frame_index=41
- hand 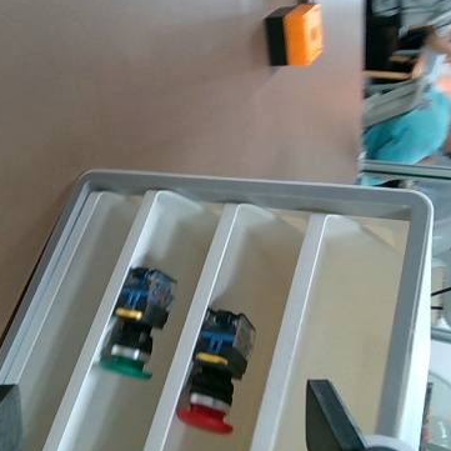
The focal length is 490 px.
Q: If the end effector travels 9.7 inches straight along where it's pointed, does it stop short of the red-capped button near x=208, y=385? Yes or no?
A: no
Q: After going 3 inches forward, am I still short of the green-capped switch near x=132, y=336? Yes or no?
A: yes
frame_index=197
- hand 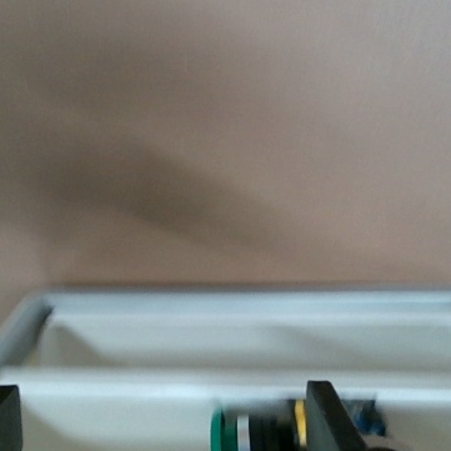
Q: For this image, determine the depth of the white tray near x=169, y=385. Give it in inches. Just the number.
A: 8.8
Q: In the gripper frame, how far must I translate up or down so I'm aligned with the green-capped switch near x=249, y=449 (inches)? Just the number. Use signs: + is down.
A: +1.6
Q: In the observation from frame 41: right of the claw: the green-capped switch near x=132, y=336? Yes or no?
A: no
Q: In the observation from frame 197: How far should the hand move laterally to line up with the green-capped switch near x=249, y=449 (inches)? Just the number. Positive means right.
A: +1.3
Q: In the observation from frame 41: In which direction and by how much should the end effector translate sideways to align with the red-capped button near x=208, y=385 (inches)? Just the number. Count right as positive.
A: +0.7
